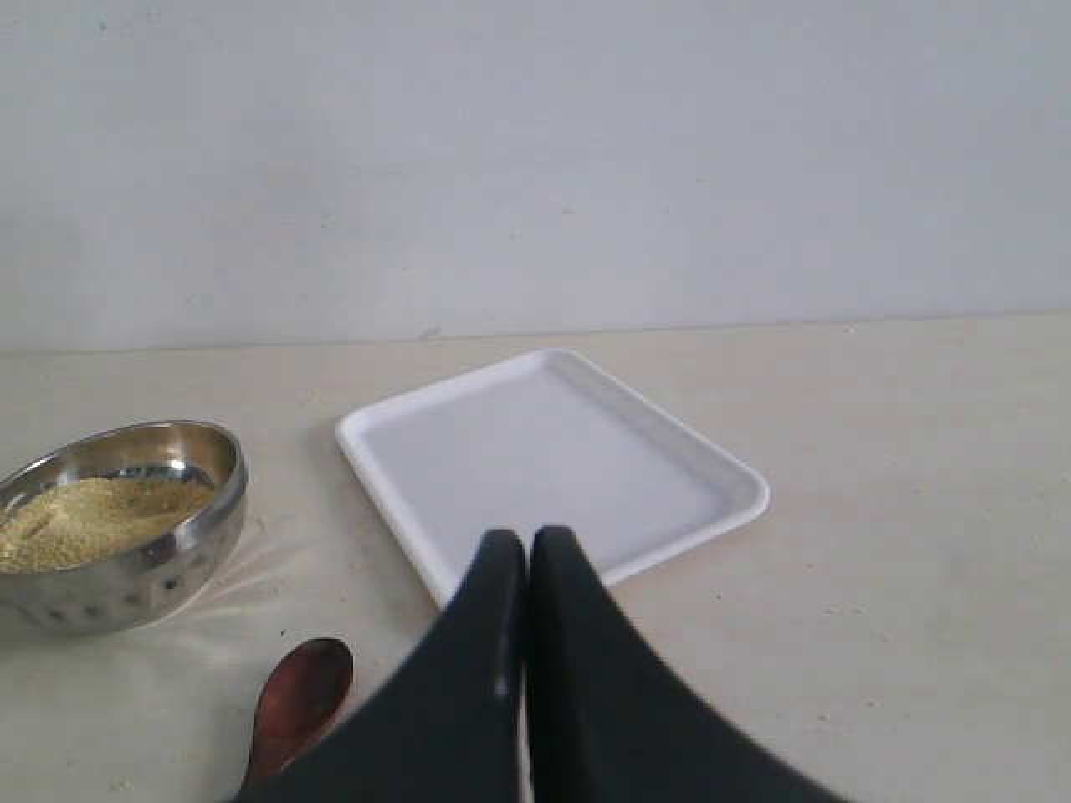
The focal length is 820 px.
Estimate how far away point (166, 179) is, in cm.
69.5
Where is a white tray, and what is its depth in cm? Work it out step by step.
Location: (529, 442)
Edges: (389, 527), (688, 429)
Span in pixels = √((688 − 389)² + (527 − 429)²) = 315 px
True span ≈ 19.7 cm
Depth = focal length × true span ÷ span in pixels = 820 × 19.7 ÷ 315 = 51.3 cm
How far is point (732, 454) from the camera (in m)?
0.514
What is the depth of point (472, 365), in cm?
67.1
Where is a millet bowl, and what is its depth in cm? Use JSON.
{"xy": [136, 586], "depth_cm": 40.0}
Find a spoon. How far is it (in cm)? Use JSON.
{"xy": [307, 690], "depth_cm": 37.6}
